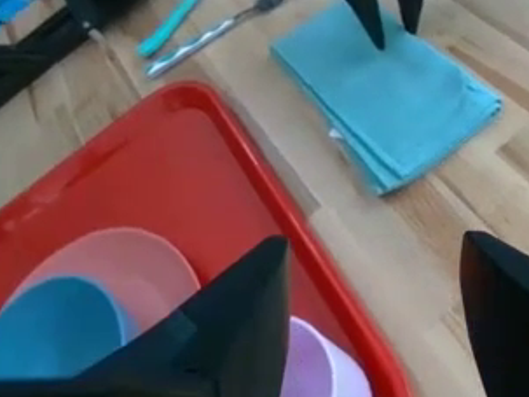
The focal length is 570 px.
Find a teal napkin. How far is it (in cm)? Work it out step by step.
Position in the image: (400, 98)
Edge pixels: (328, 122), (431, 47)
Size in pixels = √((431 − 328)² + (122 − 47)²) = 127 px
True size ≈ 11.6 cm
Depth = focal length × true size / size in pixels = 570 × 11.6 / 127 = 52.1 cm
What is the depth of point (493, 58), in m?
0.49
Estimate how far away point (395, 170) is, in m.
0.45
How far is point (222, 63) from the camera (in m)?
0.62
